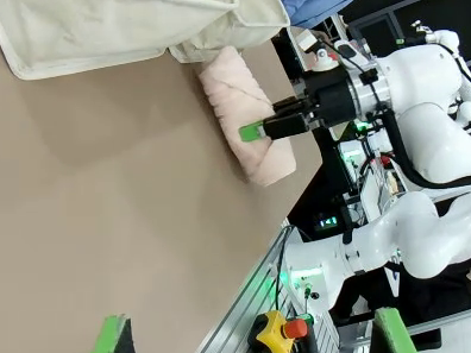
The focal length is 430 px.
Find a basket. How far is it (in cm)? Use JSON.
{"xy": [70, 12], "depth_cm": 30.3}
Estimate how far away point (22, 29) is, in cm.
31.7
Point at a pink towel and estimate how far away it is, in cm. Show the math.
Pixel: (245, 114)
Opposite edges: (217, 56), (277, 180)
Apparent size = √((277 - 217)² + (180 - 56)²) = 138 px
Physical size ≈ 20.8 cm
Distance = focal length · physical size / apparent size = 430 · 20.8 / 138 = 64.8 cm
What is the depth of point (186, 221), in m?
0.506
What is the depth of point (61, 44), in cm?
32.6
